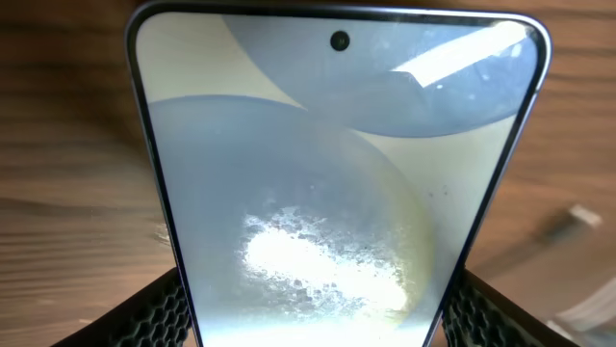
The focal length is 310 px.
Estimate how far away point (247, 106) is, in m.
0.06
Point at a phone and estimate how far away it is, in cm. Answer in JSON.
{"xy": [334, 115], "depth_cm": 6.2}
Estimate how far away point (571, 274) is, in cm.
28.1
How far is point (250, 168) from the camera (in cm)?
6.6
